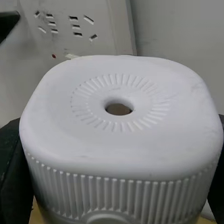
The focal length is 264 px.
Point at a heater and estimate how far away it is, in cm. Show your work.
Location: (119, 153)
Endpoints: (25, 154), (220, 154)
Apparent size = 220 - 25 = 195 px
Physical size ~ 4.9 cm
Distance = focal length * physical size / apparent size = 264 * 4.9 / 195 = 6.6 cm
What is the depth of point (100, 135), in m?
0.067
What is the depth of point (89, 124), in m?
0.071
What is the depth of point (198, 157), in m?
0.061
